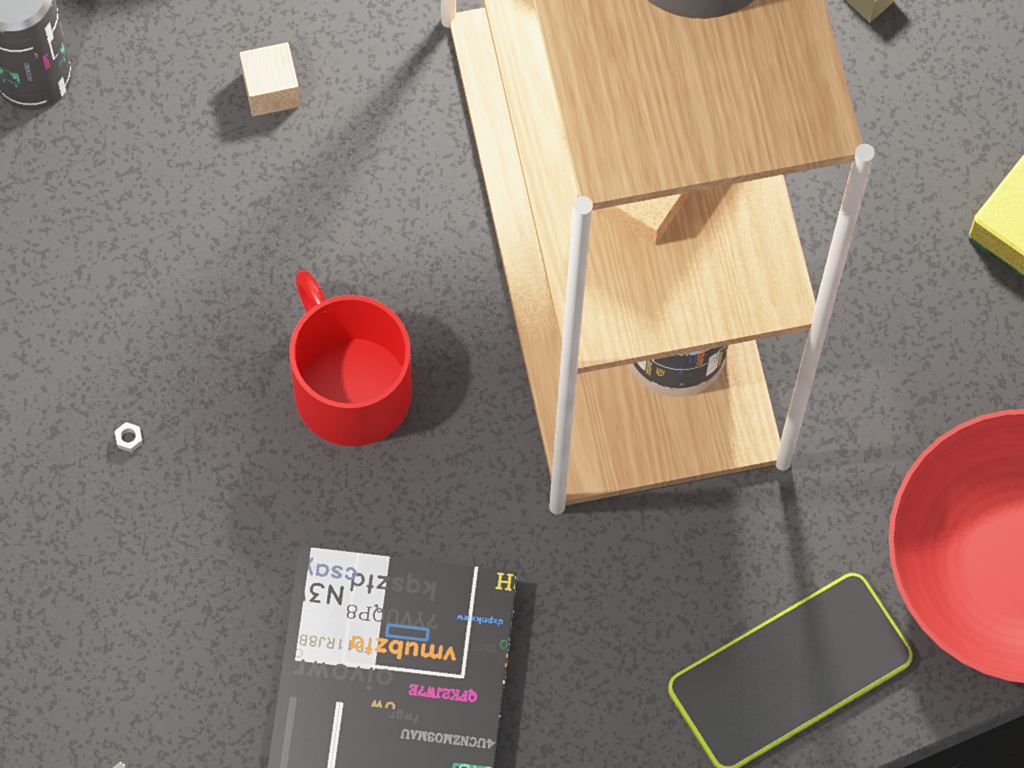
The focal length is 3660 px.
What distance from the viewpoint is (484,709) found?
235.2 centimetres

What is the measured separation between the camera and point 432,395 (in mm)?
2450

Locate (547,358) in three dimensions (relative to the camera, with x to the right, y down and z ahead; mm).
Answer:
(24, -17, 2450)

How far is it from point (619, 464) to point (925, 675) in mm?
244

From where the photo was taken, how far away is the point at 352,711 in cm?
235.1

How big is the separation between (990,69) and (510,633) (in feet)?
1.744

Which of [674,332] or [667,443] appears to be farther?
[667,443]

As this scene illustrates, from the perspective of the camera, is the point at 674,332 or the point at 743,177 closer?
the point at 743,177

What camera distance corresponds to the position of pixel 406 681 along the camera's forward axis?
2358 mm

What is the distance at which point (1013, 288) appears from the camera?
2.483 m

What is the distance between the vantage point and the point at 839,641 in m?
2.387

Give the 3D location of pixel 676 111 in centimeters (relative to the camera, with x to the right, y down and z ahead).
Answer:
(8.8, -14.6, 195.8)

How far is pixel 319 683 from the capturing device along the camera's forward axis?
2.357m

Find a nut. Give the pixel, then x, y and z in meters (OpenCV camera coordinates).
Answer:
(128, 429), at (-0.255, 0.030, 2.433)

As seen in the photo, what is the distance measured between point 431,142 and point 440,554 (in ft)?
0.972

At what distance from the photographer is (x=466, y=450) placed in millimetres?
2437

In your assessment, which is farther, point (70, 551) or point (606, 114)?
point (70, 551)

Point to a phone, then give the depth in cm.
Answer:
[790,672], 238.0 cm

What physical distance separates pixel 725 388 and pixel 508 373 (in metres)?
0.146
